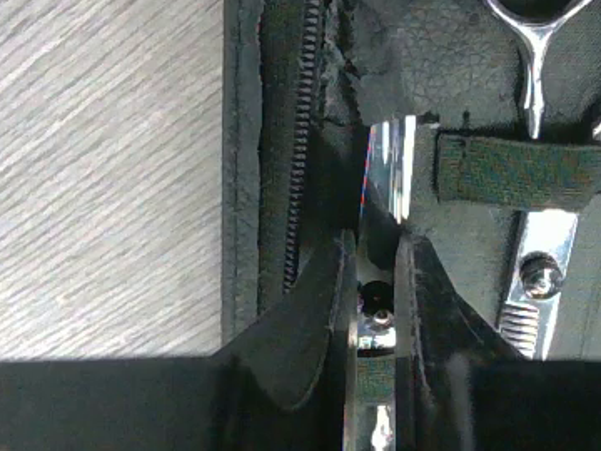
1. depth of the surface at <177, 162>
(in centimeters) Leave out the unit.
16.3
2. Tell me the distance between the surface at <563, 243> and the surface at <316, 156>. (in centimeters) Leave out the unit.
6.1
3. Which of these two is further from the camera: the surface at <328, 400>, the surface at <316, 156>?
surface at <316, 156>
